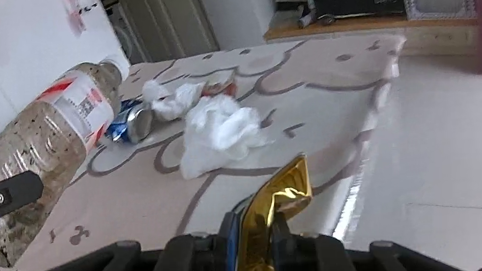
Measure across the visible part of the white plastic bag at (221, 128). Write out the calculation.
Real size: about 10.4 cm
Edges: (184, 143), (259, 114)
Size in pixels = sqrt((259 - 184)^2 + (143 - 114)^2) = 80 px
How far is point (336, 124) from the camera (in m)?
0.392
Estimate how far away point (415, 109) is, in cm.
156.1
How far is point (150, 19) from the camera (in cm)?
273.6
